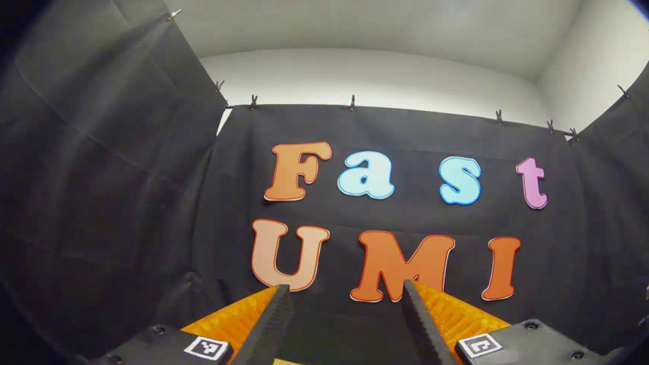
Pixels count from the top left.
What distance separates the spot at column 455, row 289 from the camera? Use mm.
714
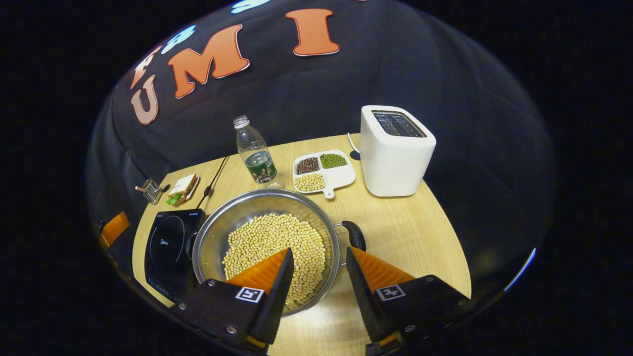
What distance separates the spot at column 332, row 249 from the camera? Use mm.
208
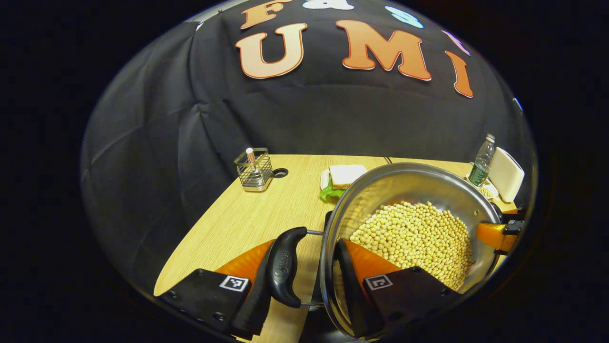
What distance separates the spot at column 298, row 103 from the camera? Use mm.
521
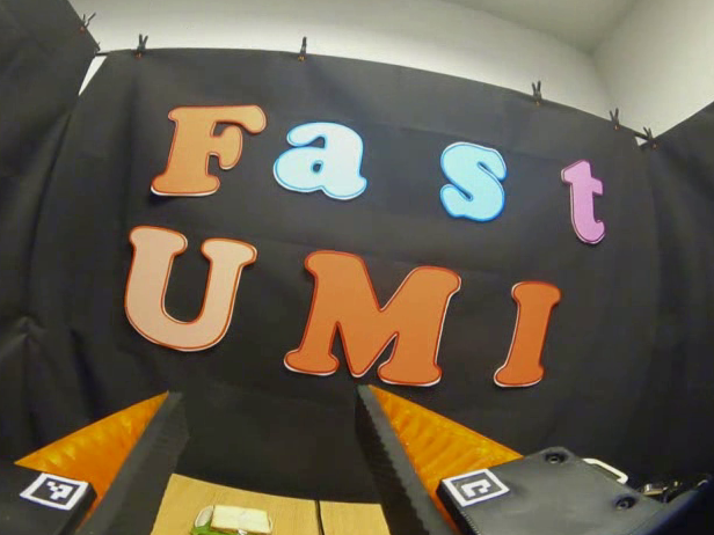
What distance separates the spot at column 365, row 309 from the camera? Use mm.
812
